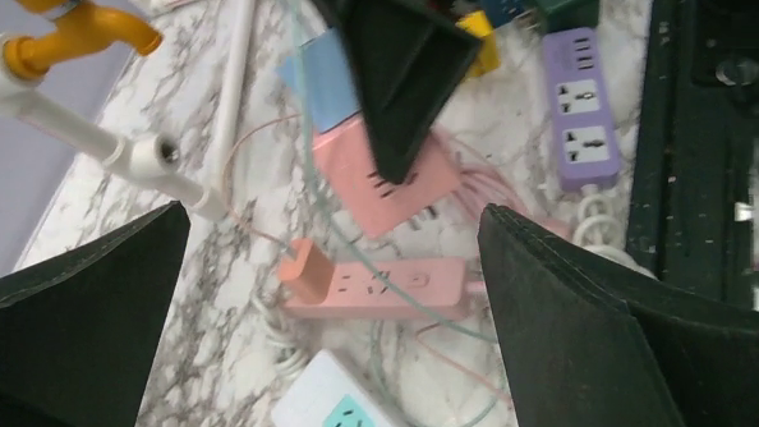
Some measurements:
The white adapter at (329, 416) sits 12.9 inches from the gripper's fingertips.
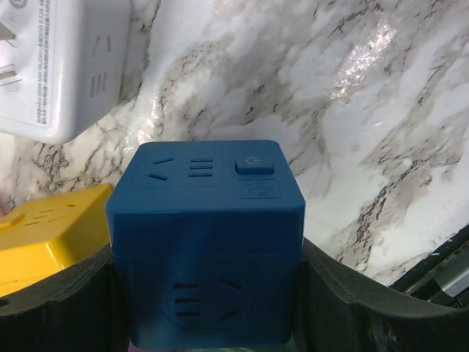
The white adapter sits 3.7 inches from the gripper's fingertips.
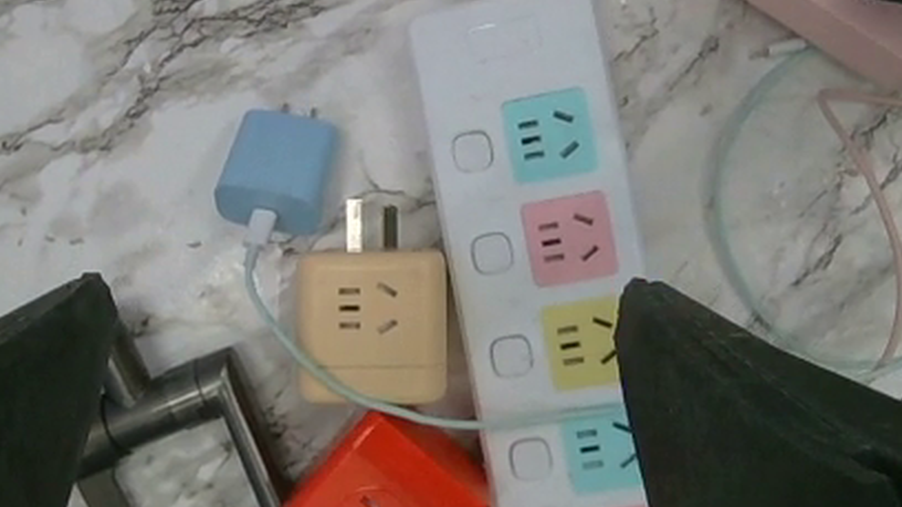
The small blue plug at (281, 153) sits 8.2 inches from the gripper's fingertips.
